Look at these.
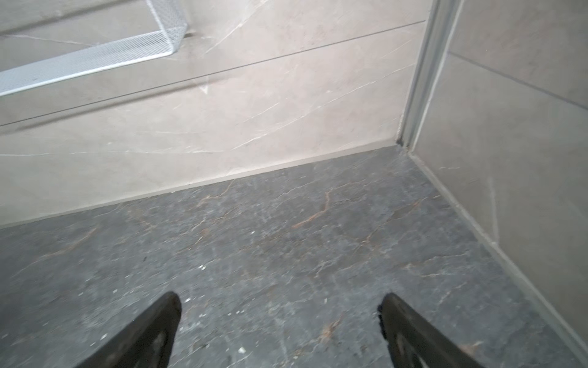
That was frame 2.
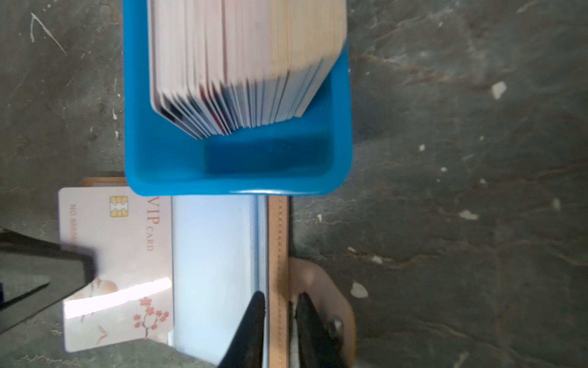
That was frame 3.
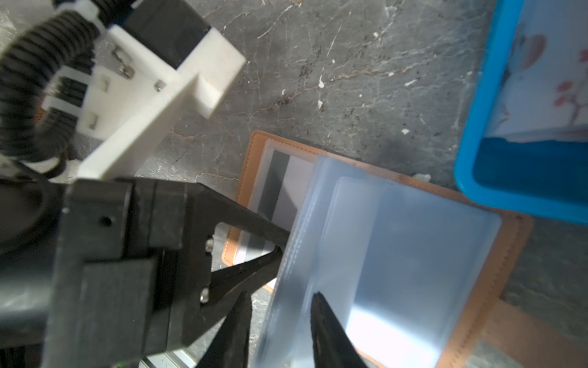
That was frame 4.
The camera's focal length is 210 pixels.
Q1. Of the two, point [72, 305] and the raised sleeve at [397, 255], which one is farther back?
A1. raised sleeve at [397, 255]

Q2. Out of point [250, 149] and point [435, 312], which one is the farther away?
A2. point [250, 149]

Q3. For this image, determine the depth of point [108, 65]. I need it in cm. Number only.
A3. 9

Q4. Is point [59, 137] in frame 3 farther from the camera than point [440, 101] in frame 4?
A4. yes

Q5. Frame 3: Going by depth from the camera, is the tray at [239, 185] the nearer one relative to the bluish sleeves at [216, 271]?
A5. yes

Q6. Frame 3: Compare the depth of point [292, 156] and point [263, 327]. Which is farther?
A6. point [292, 156]

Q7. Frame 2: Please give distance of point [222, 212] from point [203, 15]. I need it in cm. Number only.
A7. 34

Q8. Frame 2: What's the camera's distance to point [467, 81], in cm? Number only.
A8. 36

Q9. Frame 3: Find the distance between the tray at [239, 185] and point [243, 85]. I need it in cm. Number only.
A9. 3

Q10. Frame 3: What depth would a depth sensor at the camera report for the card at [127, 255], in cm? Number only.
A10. 12

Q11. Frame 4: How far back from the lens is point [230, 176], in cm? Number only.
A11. 17

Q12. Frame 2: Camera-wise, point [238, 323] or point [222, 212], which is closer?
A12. point [238, 323]

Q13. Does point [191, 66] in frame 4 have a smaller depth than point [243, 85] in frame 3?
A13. no

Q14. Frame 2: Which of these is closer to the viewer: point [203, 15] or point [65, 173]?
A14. point [203, 15]

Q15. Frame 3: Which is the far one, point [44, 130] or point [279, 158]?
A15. point [44, 130]

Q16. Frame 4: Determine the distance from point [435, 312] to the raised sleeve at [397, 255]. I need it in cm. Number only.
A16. 3

